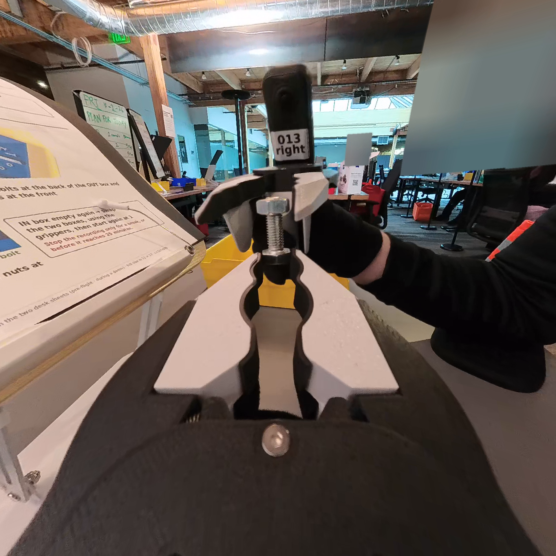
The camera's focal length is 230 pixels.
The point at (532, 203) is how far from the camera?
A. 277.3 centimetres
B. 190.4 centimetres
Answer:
B.
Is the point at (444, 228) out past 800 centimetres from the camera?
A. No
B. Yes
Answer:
A.
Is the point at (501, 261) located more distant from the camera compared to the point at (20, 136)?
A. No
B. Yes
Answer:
B.
